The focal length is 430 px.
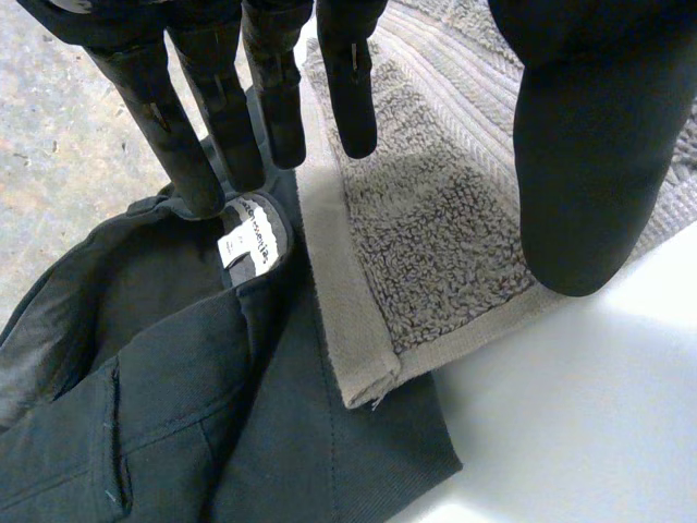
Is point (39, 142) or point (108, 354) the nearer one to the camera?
point (108, 354)

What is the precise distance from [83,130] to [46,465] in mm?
408

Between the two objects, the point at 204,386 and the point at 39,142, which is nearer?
the point at 204,386

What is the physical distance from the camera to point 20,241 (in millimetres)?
438

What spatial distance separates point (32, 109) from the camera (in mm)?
436

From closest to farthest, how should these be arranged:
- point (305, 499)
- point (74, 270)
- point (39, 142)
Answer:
point (305, 499) < point (74, 270) < point (39, 142)

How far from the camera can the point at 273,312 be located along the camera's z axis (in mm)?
164

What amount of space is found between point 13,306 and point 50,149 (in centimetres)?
16.9

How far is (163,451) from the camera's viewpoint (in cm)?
14.6

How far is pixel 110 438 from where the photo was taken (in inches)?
5.83

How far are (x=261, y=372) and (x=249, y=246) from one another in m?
0.071

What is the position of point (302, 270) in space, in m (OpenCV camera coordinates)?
(-0.020, 0.002, 0.178)

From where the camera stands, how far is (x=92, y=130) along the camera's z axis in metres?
0.467

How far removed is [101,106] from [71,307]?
0.352 meters

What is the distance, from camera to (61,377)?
0.222 meters

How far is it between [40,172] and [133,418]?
41.4 cm

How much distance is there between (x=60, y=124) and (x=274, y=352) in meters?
0.441

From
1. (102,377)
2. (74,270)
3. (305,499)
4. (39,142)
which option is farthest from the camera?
(39,142)

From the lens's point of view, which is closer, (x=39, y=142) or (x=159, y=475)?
(x=159, y=475)

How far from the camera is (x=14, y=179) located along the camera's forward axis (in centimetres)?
43.2

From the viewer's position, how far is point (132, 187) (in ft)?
1.622

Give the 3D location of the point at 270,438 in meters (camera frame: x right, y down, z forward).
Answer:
(-0.027, 0.060, 0.147)

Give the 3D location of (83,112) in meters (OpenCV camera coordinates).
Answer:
(-0.290, -0.166, 0.462)
